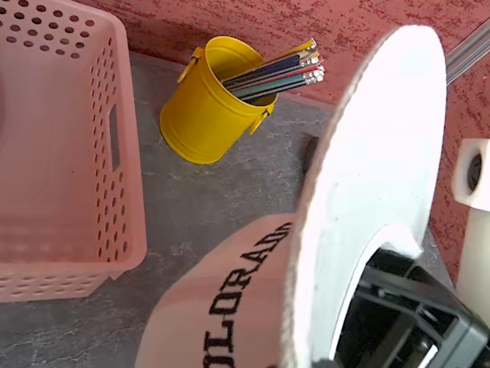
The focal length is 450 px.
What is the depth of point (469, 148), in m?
0.236
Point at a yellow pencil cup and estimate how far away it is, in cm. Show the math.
Pixel: (205, 119)
Edges: (172, 147), (258, 54)
Span in the image = sqrt((258 - 172)^2 + (147 - 54)^2) = 127 px
True span ≈ 14.5 cm
Distance = focal length * true span / span in the image = 450 * 14.5 / 127 = 51.4 cm
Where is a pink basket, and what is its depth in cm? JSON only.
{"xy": [42, 229], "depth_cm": 38.4}
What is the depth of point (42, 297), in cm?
35.1
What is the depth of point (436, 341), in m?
0.177
